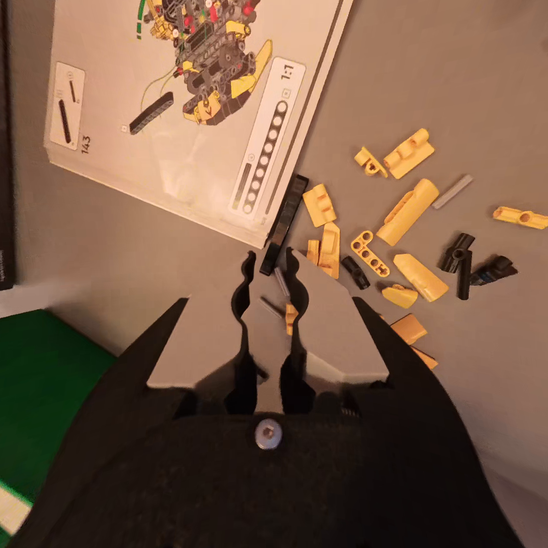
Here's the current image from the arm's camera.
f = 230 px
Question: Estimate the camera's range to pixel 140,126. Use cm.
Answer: About 16.4 centimetres.

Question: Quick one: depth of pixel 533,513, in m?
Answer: About 0.171 metres.

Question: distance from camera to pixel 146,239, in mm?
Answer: About 186 millimetres.

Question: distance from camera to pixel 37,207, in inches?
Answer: About 7.9 inches.

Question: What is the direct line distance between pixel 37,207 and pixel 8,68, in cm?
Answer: About 10.2 centimetres.

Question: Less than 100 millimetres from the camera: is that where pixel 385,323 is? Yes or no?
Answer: Yes.

